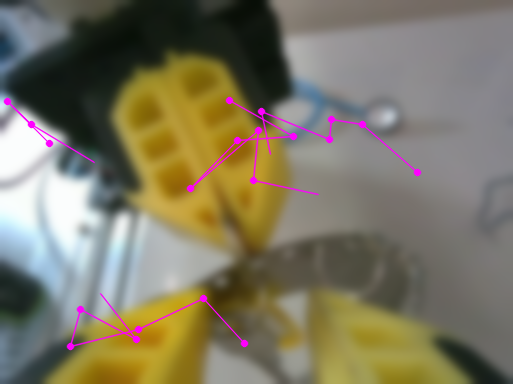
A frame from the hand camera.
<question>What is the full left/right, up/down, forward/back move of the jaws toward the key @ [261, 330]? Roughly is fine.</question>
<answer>Right by 0 centimeters, down by 1 centimeter, forward by 0 centimeters.</answer>
